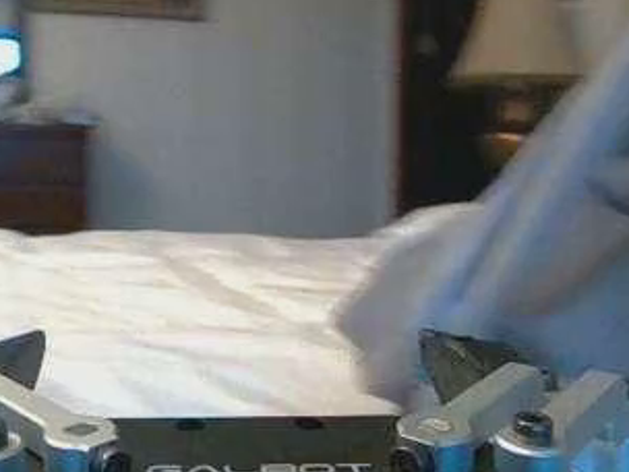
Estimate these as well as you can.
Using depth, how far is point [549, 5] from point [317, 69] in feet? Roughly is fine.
Somewhere around 5 feet.
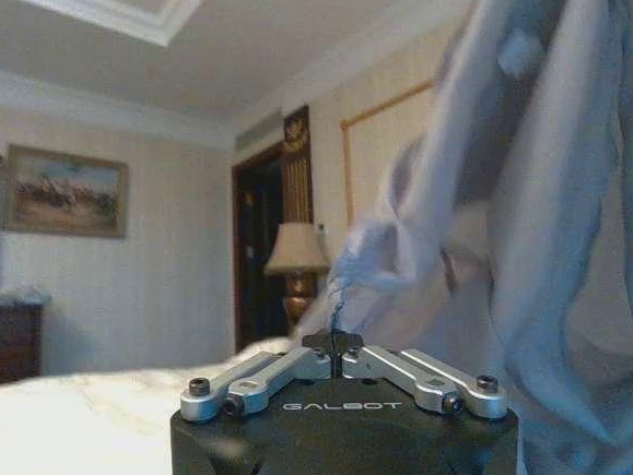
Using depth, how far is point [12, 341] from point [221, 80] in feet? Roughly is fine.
Somewhere around 7 feet.
